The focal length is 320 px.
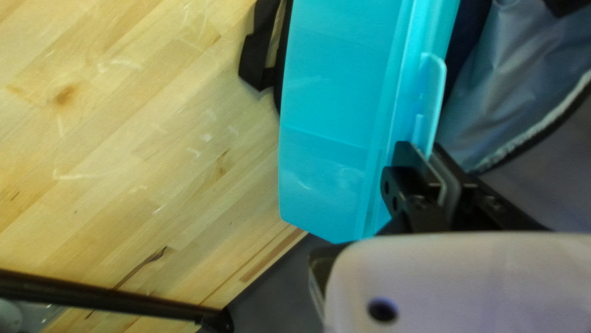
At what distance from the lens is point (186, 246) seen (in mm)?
459

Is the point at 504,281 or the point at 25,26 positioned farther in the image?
the point at 25,26

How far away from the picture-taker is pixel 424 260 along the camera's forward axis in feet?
0.269

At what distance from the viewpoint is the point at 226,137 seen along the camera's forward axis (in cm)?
38.0

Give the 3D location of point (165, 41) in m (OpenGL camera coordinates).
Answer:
(-0.109, 0.105, -0.284)

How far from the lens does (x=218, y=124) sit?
14.32 inches

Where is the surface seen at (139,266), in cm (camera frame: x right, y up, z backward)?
(-20.2, -14.2, -43.6)

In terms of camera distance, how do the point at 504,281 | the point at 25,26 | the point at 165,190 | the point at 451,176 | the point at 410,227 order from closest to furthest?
1. the point at 504,281
2. the point at 410,227
3. the point at 451,176
4. the point at 25,26
5. the point at 165,190

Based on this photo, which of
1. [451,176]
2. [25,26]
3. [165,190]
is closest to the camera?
[451,176]

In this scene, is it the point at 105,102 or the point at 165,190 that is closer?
the point at 105,102

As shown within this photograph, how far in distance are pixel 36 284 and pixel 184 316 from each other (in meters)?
0.243

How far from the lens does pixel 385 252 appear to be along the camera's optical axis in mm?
86

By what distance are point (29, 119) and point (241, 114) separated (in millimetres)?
192

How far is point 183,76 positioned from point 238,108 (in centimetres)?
7.4

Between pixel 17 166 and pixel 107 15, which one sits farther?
pixel 17 166

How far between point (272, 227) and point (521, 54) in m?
0.410

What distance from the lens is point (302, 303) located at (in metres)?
0.716

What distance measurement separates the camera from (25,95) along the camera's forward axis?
0.254 meters

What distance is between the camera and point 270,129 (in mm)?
408

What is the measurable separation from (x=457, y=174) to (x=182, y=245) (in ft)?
1.321

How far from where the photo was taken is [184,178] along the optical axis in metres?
0.386

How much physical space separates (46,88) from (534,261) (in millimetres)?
321

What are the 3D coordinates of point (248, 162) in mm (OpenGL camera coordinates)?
(-53, -2, -425)
